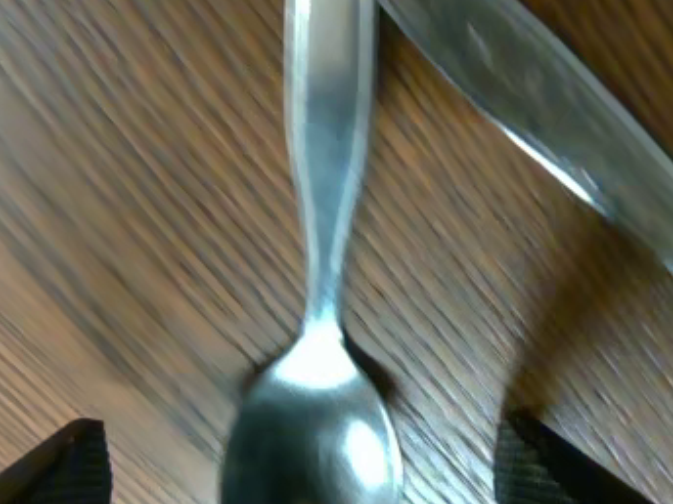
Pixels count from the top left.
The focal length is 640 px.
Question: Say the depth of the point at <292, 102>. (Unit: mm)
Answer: 81 millimetres

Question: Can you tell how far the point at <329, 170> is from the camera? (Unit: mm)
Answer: 84 millimetres

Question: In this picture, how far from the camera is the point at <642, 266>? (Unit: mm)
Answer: 85 millimetres

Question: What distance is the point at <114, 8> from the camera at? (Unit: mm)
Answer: 79 millimetres

